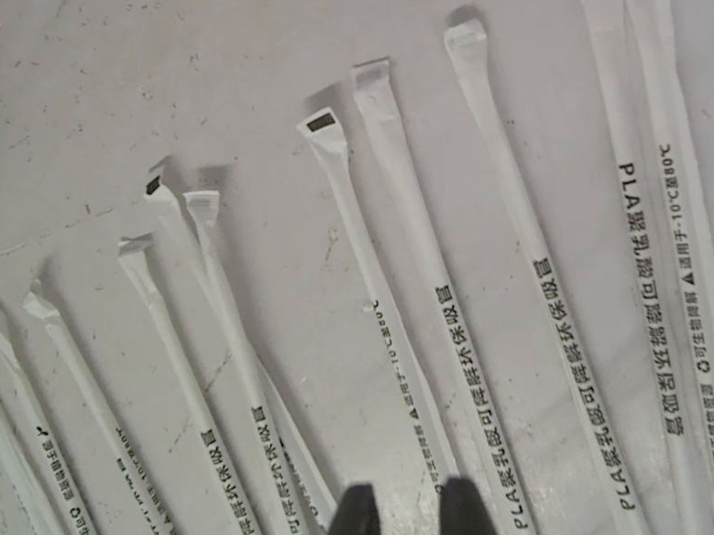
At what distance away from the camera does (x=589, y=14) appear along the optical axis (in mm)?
195

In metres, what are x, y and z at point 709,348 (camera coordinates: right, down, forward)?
(0.122, 0.025, 0.211)

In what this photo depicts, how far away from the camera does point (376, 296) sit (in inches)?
9.37

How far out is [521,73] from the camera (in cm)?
20.7

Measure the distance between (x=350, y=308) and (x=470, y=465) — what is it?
7.2 cm

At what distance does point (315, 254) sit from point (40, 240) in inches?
4.99

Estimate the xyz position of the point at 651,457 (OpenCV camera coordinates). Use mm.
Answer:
(107, 63, 228)

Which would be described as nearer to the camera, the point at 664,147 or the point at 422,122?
the point at 664,147

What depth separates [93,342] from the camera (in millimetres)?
286

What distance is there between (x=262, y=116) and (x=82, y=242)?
0.325 feet

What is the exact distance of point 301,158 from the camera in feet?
0.783

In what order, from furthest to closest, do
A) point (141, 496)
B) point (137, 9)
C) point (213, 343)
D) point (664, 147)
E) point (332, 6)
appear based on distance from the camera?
point (141, 496) > point (213, 343) > point (137, 9) > point (332, 6) > point (664, 147)

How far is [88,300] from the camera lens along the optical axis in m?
0.282

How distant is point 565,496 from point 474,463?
0.115 ft

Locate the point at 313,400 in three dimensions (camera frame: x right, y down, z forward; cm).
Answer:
(-1.6, 4.8, 26.1)

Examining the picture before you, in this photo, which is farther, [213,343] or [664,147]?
[213,343]

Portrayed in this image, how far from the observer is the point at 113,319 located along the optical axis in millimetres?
281

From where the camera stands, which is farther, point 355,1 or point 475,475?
point 475,475

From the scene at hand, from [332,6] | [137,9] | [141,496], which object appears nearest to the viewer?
[332,6]

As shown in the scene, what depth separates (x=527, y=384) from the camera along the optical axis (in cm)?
23.4

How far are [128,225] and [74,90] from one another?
5.7 centimetres

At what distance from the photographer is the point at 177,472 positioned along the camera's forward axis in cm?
28.9

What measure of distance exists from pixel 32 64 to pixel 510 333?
0.727 ft
